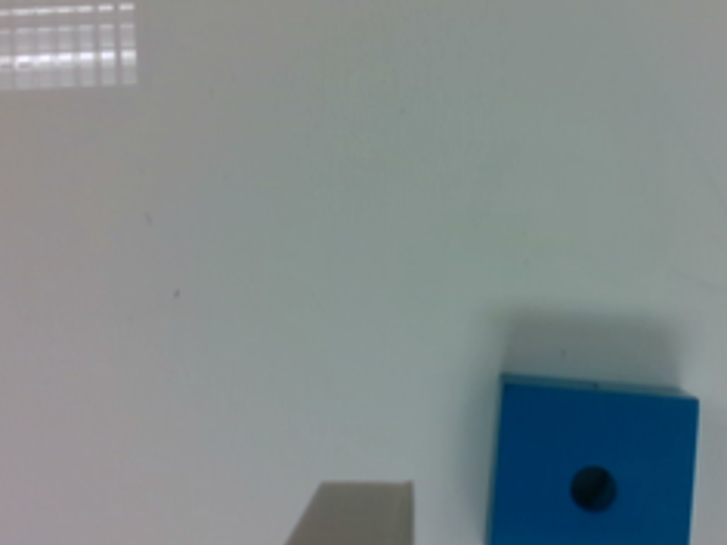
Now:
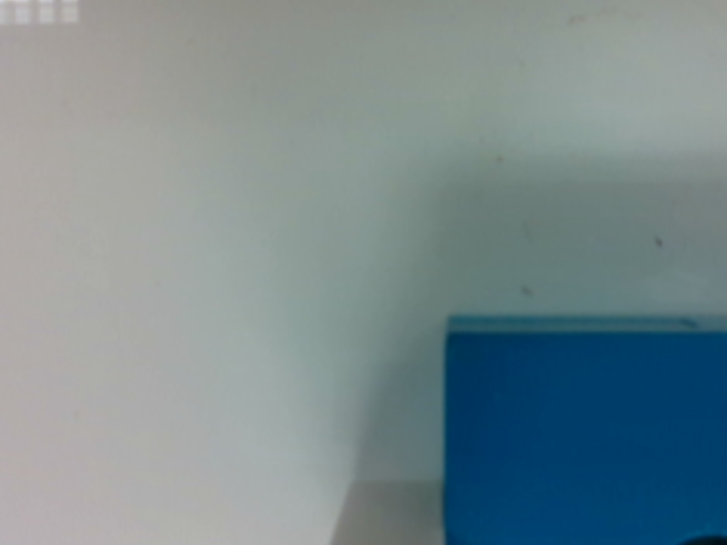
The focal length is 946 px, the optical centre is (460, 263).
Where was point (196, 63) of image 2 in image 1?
[382, 278]
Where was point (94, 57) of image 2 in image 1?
[341, 277]
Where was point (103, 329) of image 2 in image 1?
[346, 388]
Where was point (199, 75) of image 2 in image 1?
[383, 283]
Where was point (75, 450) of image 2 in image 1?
[335, 438]
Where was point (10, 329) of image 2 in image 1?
[308, 389]
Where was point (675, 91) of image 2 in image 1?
[578, 285]
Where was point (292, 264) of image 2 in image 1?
[422, 359]
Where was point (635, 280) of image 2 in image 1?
[564, 363]
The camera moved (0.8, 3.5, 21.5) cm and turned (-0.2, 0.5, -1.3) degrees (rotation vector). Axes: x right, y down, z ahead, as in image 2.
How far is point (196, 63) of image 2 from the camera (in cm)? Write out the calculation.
Match in image 1: (382, 278)
Lens distortion: small
Corrected for the turn = (382, 278) rotated by (0.2, -0.5, 1.3) degrees = (373, 273)
Parallax in y = 273 − 63 = 210 px
Pixels from centre = 273 − 263 = 10 px
Depth = (focal length × move down − pixels from centre × move ahead) / parallax = (946 × 3.5 − 10 × 21.5) / 210 = (3311 − 215) / 210 = 3096 / 210 = 14.7 cm
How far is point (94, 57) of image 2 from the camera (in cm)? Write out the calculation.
Match in image 1: (341, 277)
Lens distortion: small
Corrected for the turn = (341, 277) rotated by (0.2, -0.5, 1.3) degrees = (332, 271)
Parallax in x = 332 − 94 = 238 px
Pixels from centre = 332 − 460 = -128 px
Depth = (focal length × move right − pixels from centre × move ahead) / parallax = (946 × 0.8 − (-128) × 21.5) / 238 = (756.8 − (-2752)) / 238 = 3508.8 / 238 = 14.7 cm
